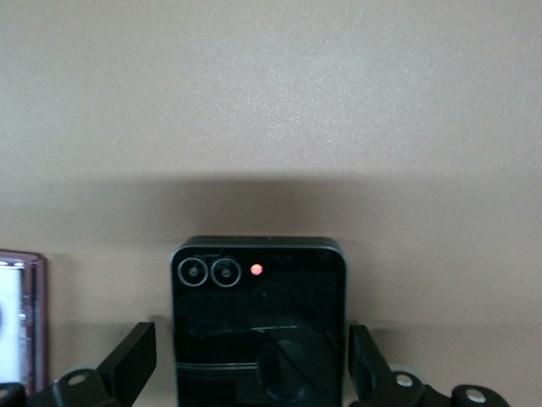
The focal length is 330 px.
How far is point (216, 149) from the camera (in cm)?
13.7
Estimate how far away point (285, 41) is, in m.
0.13
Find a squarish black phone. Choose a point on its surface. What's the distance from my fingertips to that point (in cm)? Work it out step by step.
Where the fingertips would meet: pixel (253, 331), depth ~ 16.4 cm
Squarish black phone: pixel (258, 315), depth ~ 13.3 cm
Ahead = object depth - fingertip depth = 13.3 - 16.4 = -3.1 cm
Right of the fingertips ~ 0.4 cm
Down from the fingertips ~ -1.9 cm
Straight-line distance = sqrt(ahead**2 + right**2 + down**2) = sqrt((-3.1)**2 + 0.4**2 + (-1.9)**2) = 3.7 cm
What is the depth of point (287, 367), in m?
0.14
